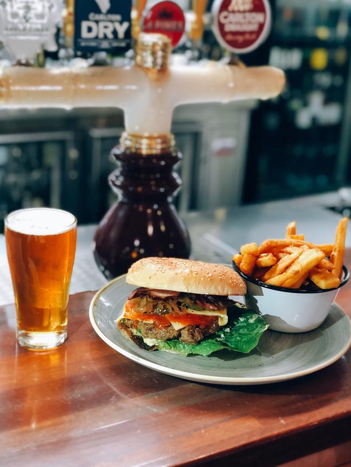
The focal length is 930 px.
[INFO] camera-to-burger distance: 0.856 m
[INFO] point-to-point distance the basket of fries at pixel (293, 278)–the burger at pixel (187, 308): 0.103 m
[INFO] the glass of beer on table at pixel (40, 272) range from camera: 0.846 m
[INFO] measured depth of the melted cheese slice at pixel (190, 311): 0.855 m
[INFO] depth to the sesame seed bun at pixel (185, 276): 0.845 m
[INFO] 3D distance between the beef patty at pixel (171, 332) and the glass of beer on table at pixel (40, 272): 0.131 m
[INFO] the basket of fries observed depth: 0.869 m
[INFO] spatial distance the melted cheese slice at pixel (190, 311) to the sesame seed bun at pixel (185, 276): 0.034 m
